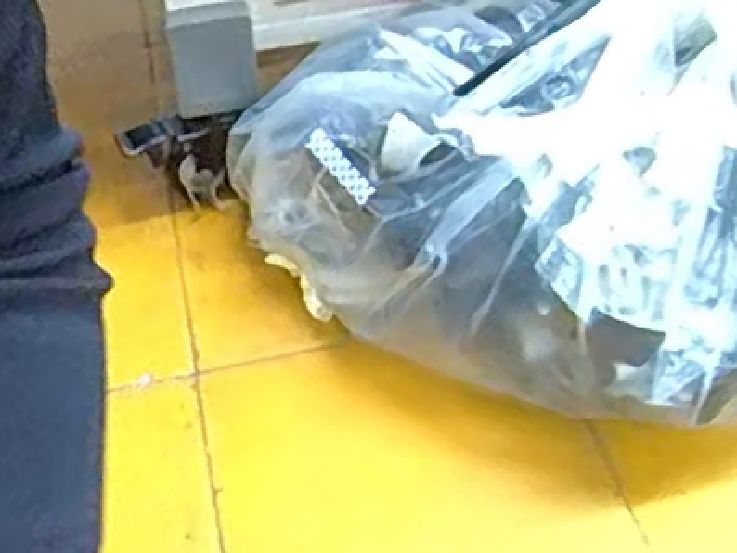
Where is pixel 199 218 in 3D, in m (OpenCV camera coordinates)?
(-0.112, -0.038, 0.686)

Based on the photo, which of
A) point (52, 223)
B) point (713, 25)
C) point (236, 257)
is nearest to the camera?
point (52, 223)

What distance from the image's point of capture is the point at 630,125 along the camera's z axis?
1.672 feet

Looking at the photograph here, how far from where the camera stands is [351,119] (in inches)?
21.29

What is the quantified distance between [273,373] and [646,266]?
22.1 centimetres

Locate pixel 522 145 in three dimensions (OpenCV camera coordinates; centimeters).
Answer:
(7.4, -6.4, 51.6)

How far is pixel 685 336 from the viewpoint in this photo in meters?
0.524

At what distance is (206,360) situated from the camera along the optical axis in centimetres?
60.9

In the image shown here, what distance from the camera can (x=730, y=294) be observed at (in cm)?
52.4

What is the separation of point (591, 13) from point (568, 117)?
57 millimetres

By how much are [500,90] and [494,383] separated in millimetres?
146

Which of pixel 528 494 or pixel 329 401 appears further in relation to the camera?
pixel 329 401

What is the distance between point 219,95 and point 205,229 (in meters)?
0.088

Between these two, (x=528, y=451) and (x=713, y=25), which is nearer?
(x=713, y=25)

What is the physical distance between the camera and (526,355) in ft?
1.747

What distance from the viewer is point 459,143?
51.0 cm

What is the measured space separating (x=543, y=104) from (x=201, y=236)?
26.1 centimetres

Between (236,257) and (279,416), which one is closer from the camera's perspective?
(279,416)

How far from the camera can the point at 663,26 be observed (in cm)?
50.7

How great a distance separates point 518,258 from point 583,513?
129 millimetres

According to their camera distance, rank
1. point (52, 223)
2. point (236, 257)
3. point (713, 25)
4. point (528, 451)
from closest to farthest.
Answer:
point (52, 223) → point (713, 25) → point (528, 451) → point (236, 257)

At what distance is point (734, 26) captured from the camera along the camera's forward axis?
1.621 ft

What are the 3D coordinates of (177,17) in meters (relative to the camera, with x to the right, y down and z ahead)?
(-0.119, -0.161, 0.646)
